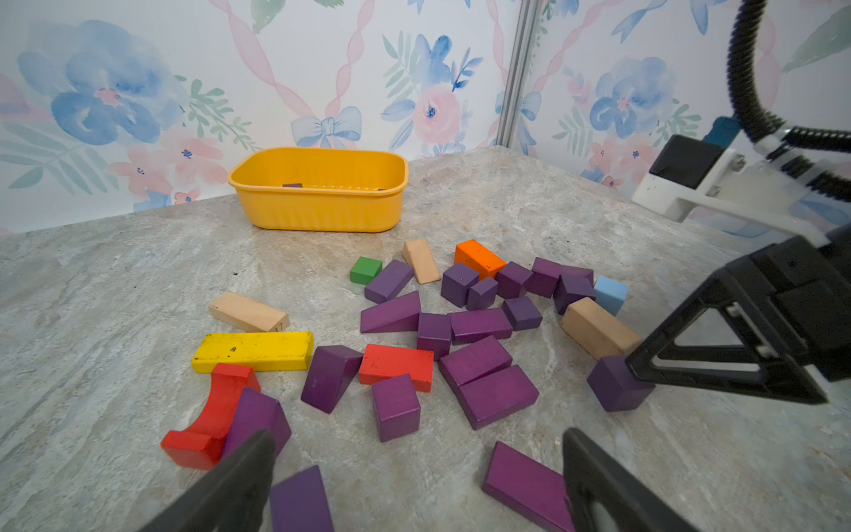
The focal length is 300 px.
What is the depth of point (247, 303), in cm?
29.2
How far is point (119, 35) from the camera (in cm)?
38.3
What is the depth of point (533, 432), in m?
0.227
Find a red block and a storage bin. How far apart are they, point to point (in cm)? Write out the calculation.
Red block: pixel (193, 446), depth ≈ 18.1 cm
Storage bin: pixel (350, 193), depth ≈ 37.8 cm
Gap in the image plane ≈ 19.8 cm
Depth gap = 37.8 − 18.1 = 19.7 cm
Straight-line distance = √(gap in the image plane² + depth gap²) = √(19.8² + 19.7²) = 27.9 cm
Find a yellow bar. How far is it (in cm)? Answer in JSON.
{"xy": [267, 351], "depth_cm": 25.1}
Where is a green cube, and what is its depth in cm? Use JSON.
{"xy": [368, 267], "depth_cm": 34.6}
